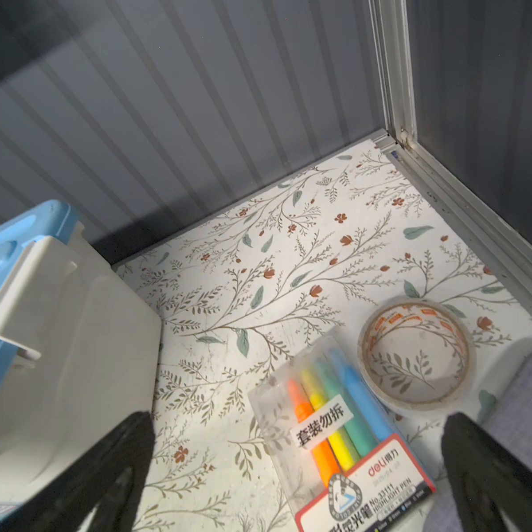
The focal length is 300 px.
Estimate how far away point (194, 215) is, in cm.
55.3
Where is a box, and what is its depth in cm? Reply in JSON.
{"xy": [354, 477], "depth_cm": 21.1}
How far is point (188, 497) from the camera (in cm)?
26.1
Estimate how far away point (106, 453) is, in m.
0.072
